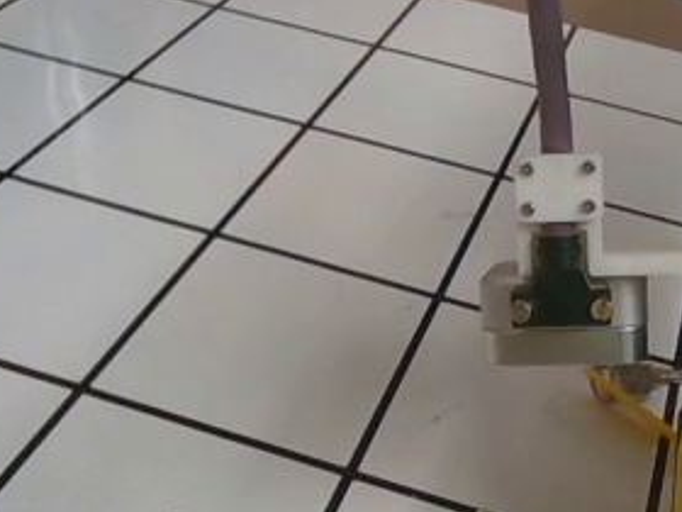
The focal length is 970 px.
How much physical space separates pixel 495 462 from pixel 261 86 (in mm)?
272

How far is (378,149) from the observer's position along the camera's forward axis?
1.578 ft

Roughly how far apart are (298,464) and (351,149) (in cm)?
20.0

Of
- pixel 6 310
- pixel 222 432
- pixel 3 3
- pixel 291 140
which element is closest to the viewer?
pixel 222 432

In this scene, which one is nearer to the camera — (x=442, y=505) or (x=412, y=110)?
(x=442, y=505)

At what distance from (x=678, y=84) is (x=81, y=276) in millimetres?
360

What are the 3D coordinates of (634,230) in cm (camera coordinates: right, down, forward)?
(13.6, -1.2, 43.9)

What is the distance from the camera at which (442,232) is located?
429 millimetres

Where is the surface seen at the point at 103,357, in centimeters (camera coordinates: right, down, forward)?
(-8.5, 3.7, 35.9)

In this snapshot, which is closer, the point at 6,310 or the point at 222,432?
the point at 222,432

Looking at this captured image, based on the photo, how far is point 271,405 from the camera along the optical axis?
342mm

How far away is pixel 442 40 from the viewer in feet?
1.911

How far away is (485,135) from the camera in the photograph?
0.498 meters

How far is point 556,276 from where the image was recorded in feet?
0.725

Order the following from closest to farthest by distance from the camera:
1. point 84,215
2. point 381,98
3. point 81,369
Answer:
point 81,369, point 84,215, point 381,98

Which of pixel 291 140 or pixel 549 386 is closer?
pixel 549 386

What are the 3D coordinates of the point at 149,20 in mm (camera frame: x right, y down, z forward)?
(-106, -131, 576)

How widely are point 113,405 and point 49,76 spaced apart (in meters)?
0.238

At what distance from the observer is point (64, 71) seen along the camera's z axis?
523 mm

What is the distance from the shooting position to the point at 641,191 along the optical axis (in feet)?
1.521

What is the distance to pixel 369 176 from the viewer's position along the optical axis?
462 mm

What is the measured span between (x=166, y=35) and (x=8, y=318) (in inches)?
9.46

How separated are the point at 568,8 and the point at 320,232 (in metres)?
0.321
